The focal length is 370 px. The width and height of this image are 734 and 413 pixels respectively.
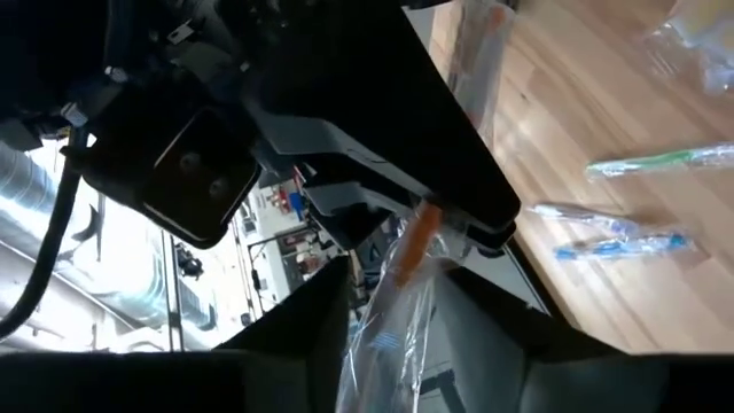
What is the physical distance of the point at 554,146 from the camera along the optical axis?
493 mm

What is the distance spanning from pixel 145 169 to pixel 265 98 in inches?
2.28

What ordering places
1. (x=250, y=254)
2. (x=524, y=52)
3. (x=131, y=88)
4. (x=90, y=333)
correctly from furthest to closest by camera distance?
(x=250, y=254)
(x=90, y=333)
(x=524, y=52)
(x=131, y=88)

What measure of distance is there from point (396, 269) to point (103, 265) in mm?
3297

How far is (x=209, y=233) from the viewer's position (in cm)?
15.4

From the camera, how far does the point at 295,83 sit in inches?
4.18

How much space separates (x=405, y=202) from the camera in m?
0.129

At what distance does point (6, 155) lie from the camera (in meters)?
2.032

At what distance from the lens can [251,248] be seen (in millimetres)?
4200

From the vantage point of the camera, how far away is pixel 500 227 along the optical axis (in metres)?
0.098

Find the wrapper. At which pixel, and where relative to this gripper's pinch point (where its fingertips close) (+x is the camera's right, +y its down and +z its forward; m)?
(395, 291), offset (-0.003, 0.004, -0.007)

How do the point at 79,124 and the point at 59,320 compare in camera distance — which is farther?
the point at 59,320

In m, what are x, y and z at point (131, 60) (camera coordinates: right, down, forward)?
(-0.088, -0.056, 0.136)

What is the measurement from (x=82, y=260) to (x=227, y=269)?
5.325 feet

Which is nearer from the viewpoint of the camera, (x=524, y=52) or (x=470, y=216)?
(x=470, y=216)

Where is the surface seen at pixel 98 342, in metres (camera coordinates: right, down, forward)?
(-2.114, 1.034, 2.859)

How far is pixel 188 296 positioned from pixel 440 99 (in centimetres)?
401.4

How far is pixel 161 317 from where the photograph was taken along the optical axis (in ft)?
10.643
